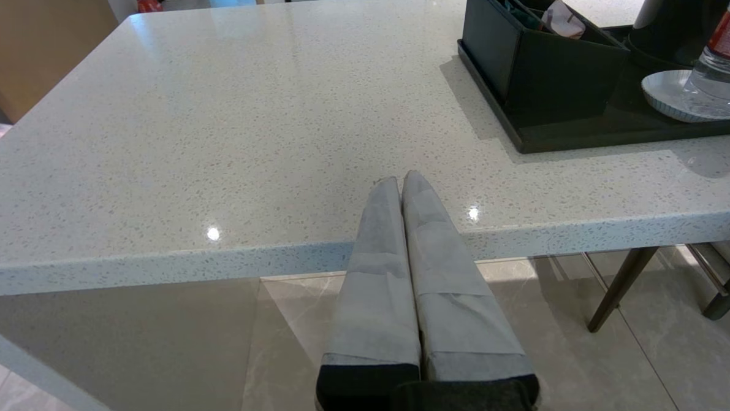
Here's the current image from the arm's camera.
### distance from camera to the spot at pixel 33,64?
142.9 cm.

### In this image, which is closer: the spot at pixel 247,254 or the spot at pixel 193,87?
The spot at pixel 247,254.

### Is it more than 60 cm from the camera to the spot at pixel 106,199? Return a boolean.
False

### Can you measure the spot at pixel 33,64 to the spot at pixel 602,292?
207.9 cm.

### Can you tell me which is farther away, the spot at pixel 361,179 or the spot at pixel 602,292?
The spot at pixel 602,292.

